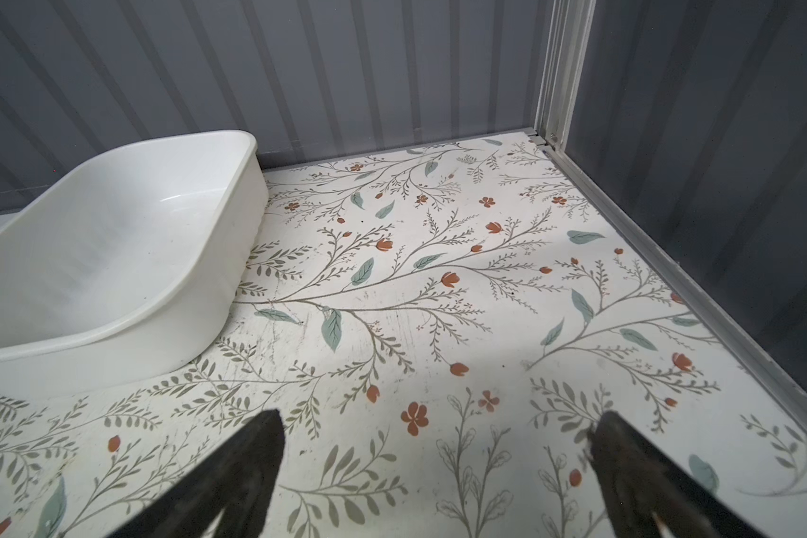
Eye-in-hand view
Estimate depth: the white tub at (x=124, y=252). In inches, please. -> 12.1 inches
What left-right shift would put the TCP in line with the white tub at (x=124, y=252)? In inches, please. -> Left 11.8 inches
